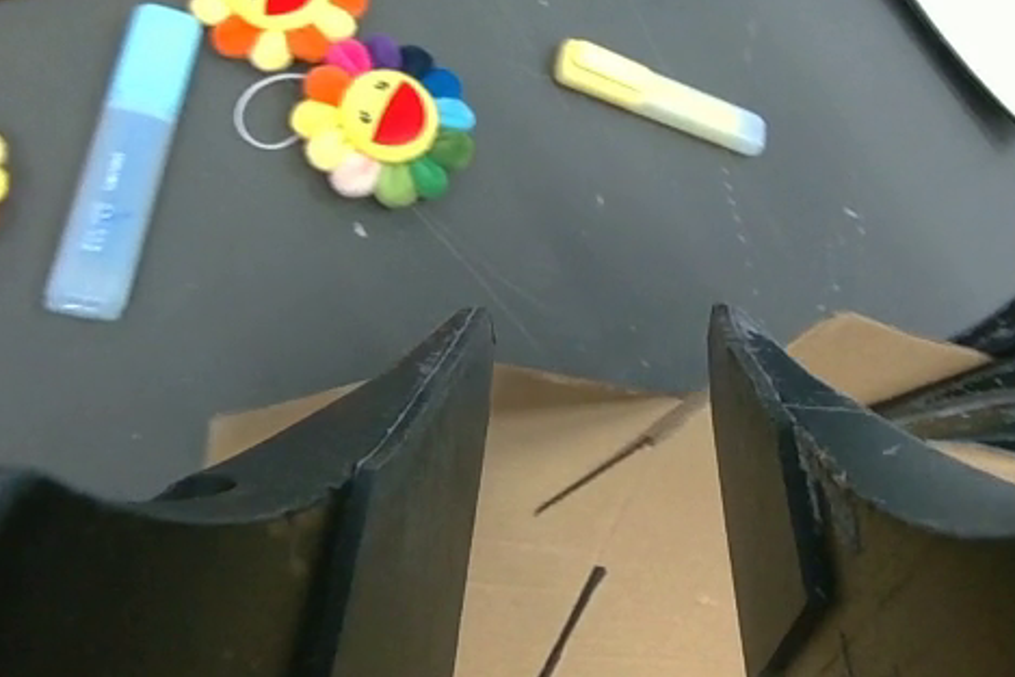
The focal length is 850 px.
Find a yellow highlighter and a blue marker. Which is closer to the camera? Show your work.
Yellow highlighter: pixel (591, 68), depth: about 40.0 cm
Blue marker: pixel (107, 228), depth: about 28.0 cm
Depths: 28.0 < 40.0
Answer: blue marker
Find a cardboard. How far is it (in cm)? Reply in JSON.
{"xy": [650, 667], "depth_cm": 27.8}
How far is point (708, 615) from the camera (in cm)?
27.8
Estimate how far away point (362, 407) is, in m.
0.098
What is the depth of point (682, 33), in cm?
45.9
